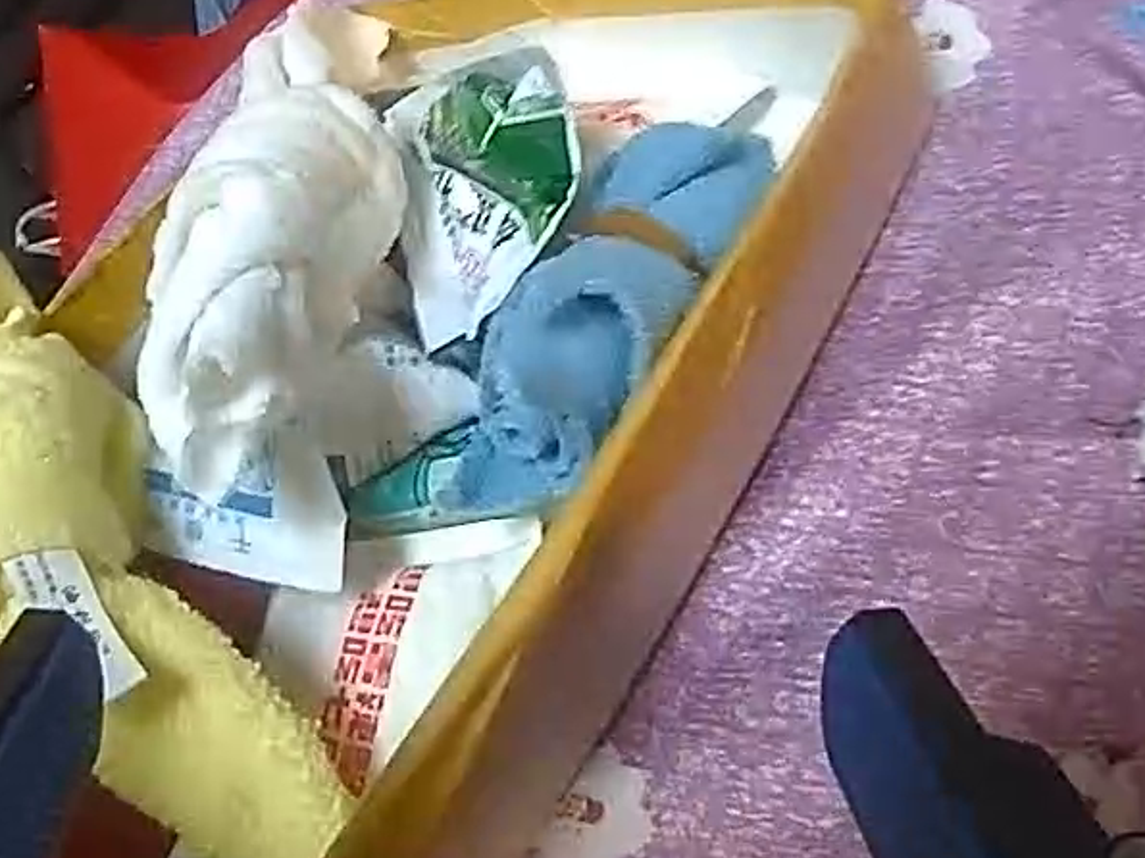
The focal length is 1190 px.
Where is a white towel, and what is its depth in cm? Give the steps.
Position in the image: (281, 216)
Opposite edges: (169, 200), (363, 293)
Size in the image = sqrt((363 - 169)^2 + (293 - 200)^2) = 215 px
Real size: about 4.2 cm
Depth = focal length * real size / size in the image = 1190 * 4.2 / 215 = 23.2 cm
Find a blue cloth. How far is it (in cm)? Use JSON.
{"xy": [591, 310], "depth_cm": 18.8}
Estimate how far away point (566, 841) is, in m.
0.182
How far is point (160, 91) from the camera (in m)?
0.857
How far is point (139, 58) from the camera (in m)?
0.926
